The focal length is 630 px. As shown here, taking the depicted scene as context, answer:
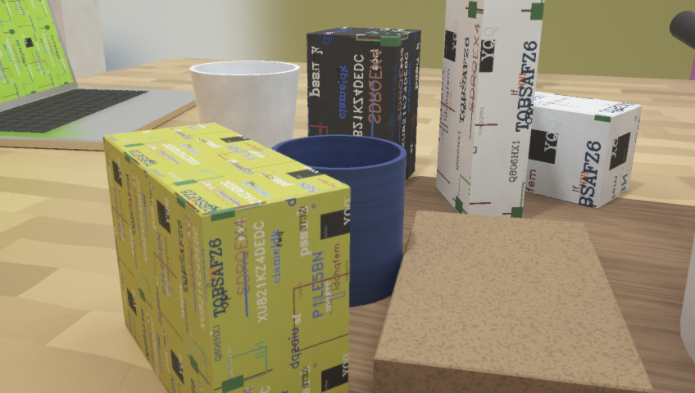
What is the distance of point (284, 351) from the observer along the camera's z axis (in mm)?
225

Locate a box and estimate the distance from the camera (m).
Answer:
(581, 148), 0.486 m

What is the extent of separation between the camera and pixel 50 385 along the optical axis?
27.3 centimetres

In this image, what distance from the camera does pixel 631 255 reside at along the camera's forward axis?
40.7 centimetres

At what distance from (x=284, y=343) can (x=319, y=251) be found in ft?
0.115

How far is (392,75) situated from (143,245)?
27.6 cm

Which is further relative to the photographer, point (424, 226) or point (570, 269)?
point (424, 226)

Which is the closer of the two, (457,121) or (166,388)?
(166,388)

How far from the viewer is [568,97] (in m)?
0.538

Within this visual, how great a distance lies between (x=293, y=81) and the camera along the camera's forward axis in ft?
1.491

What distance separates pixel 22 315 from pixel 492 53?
31.9 cm

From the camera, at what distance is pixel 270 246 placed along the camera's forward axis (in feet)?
0.687

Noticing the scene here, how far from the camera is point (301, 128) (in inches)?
29.44

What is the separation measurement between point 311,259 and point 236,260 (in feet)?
0.093

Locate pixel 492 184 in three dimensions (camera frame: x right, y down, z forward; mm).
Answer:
(102, -8, 448)

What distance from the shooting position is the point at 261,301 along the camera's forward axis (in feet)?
0.700

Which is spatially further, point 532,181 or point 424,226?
point 532,181

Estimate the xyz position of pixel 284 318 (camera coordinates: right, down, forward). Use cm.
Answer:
(-2.2, 4.3, 22.1)
